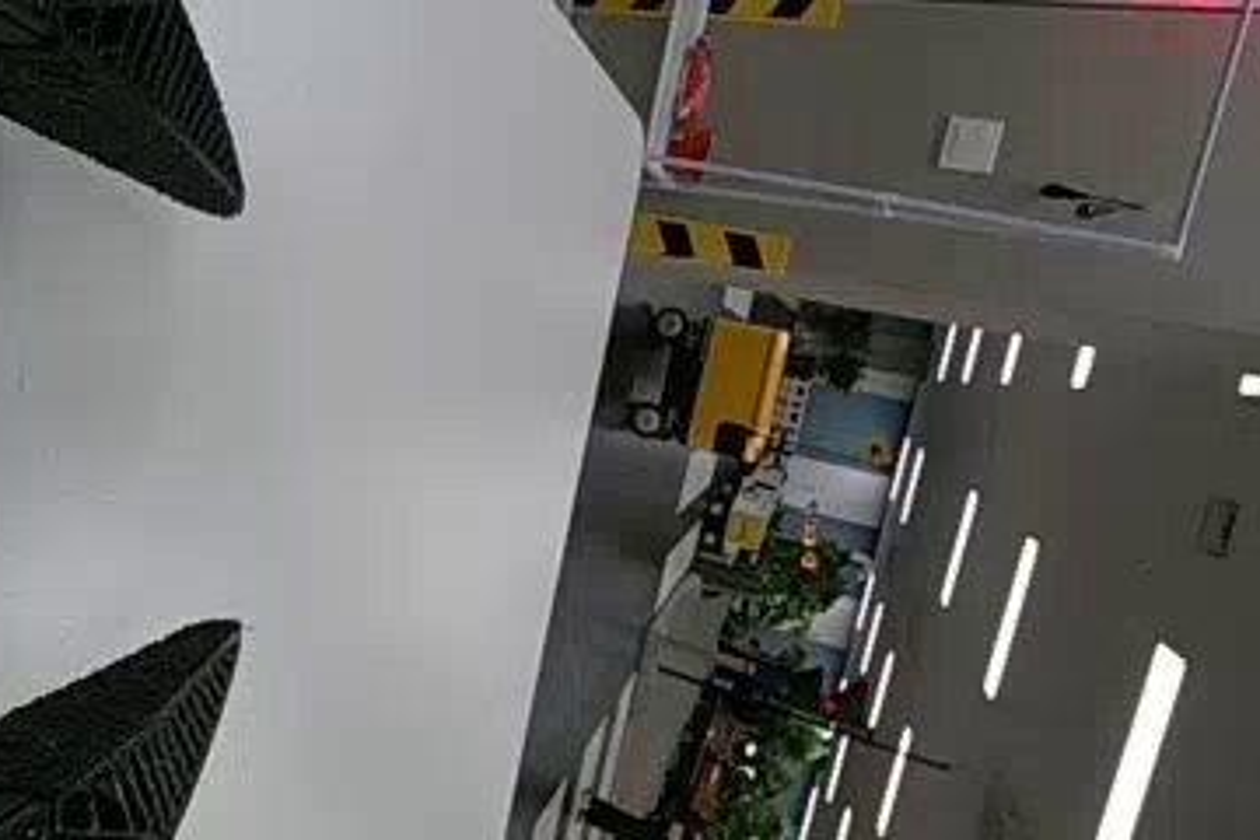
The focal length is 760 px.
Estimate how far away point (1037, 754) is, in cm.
468.2
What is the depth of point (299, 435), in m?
0.273
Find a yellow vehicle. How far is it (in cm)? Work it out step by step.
Location: (712, 411)
Endpoints: (695, 445), (727, 320)
Span in pixels = sqrt((727 - 695)^2 + (445 - 320)^2) = 129 px
Physical span ≈ 69.7 cm
Depth = focal length * physical span / span in pixels = 760 * 69.7 / 129 = 410.6 cm
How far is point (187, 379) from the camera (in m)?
0.218
